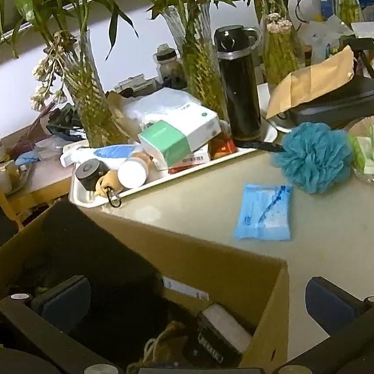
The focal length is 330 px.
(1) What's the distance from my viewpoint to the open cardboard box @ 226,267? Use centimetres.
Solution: 24.3 cm.
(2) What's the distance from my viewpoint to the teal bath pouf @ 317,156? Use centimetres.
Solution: 46.1 cm.
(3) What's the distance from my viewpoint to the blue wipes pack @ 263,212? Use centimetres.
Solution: 47.9 cm.
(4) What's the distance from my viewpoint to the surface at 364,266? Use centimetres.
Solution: 37.0 cm.
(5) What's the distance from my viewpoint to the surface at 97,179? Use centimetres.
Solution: 65.0 cm.
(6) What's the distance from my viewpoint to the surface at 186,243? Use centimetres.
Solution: 25.8 cm.
